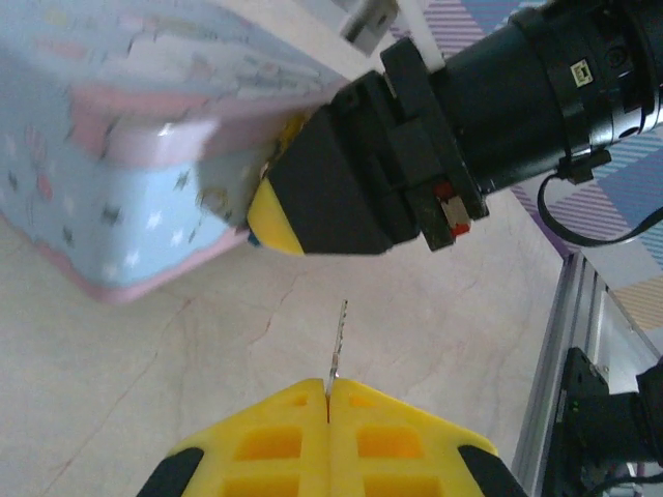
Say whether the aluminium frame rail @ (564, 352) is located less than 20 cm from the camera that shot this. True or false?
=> False
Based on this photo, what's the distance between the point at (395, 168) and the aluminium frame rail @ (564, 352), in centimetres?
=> 44.4 cm
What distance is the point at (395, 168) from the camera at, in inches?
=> 5.9 in
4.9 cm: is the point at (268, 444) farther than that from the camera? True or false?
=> True
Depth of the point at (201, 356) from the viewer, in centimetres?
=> 23.4 cm
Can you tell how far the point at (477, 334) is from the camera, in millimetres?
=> 394 mm
